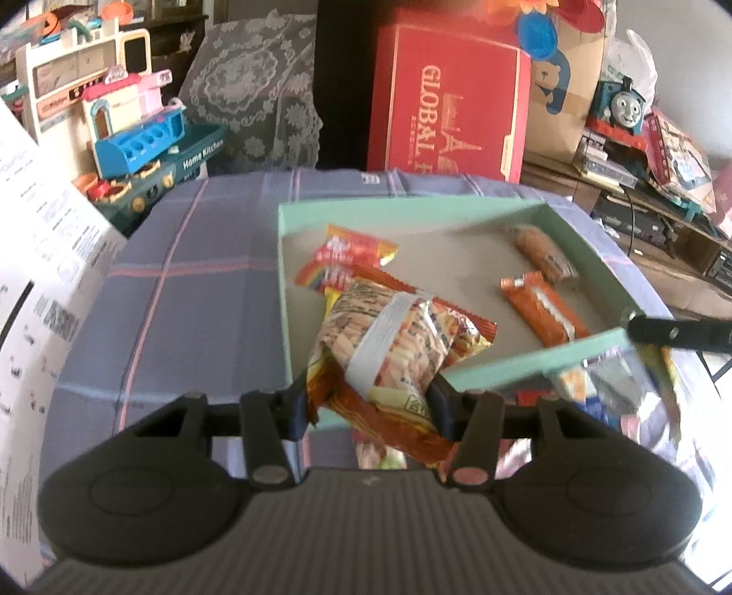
1. I'd like the distance from the camera to the point at (380,407).
A) 25.0cm
B) 12.0cm
C) 51.9cm
B) 12.0cm
2. What is the distance between the camera and the point at (322,4)?
A) 62.6cm
B) 40.6cm
C) 26.3cm
A) 62.6cm
3. Please give distance of the point at (380,407) from the point at (83,211).
A) 98.2cm
B) 58.9cm
B) 58.9cm
4. What's the z-distance of the point at (125,174) from the camera?
A) 60.6cm
B) 39.9cm
C) 26.3cm
D) 92.0cm
A) 60.6cm
5. I'd like to know the distance between the point at (577,97) and the point at (286,176).
A) 72.4cm
B) 42.0cm
A) 72.4cm
6. Find the distance between the point at (322,4) and the point at (125,174).
A) 64.2cm
B) 31.1cm
A) 64.2cm
